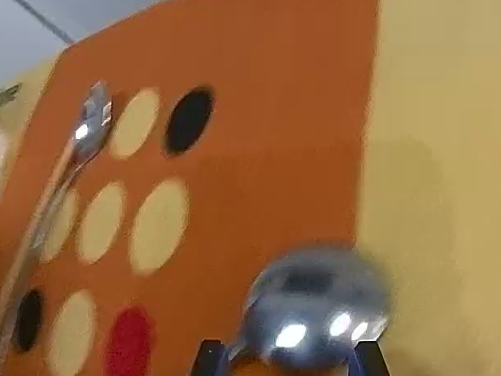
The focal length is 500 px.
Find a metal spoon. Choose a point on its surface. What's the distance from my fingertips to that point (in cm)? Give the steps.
Where the fingertips would meet: at (284, 368), depth ≈ 12.9 cm
Metal spoon: at (314, 304), depth ≈ 13.7 cm
Ahead = object depth - fingertip depth = 13.7 - 12.9 = 0.8 cm
Right of the fingertips ≈ 0.8 cm
Down from the fingertips ≈ -1.6 cm
Total distance = √(ahead² + right² + down²) = √(0.8² + 0.8² + (-1.6)²) = 2.0 cm
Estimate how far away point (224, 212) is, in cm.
18.7
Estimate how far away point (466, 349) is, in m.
0.123
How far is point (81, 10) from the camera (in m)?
0.807
